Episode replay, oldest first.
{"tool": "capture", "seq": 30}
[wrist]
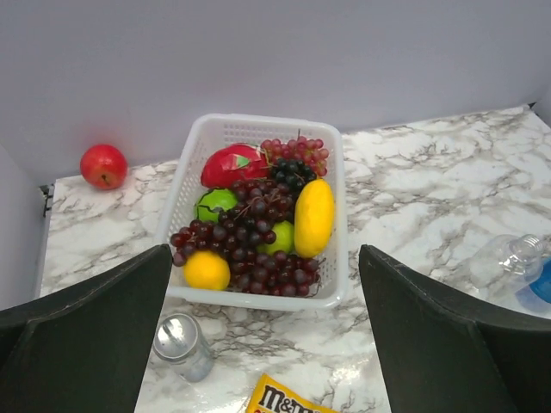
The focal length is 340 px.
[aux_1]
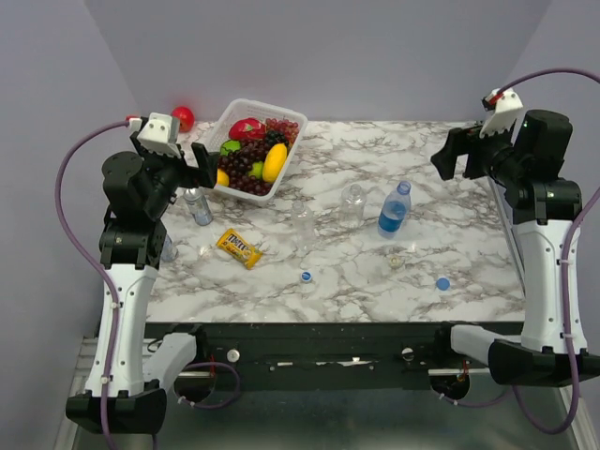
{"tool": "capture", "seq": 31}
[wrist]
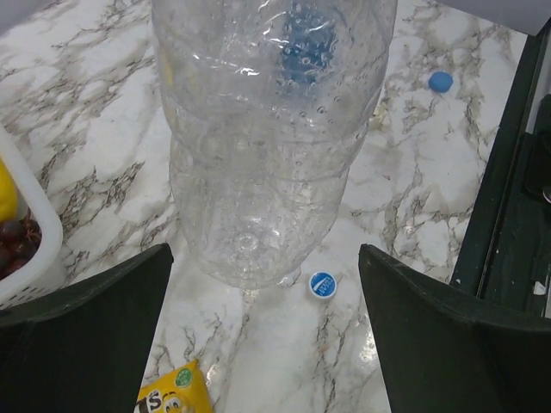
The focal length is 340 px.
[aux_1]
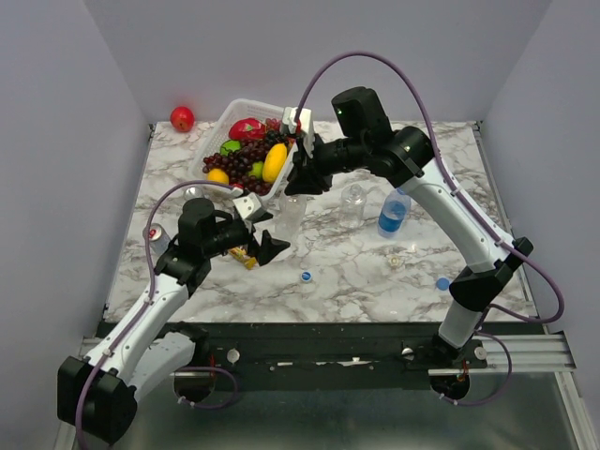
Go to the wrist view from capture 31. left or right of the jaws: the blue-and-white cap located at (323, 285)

right

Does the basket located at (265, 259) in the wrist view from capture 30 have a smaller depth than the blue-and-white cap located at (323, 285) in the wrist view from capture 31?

nope

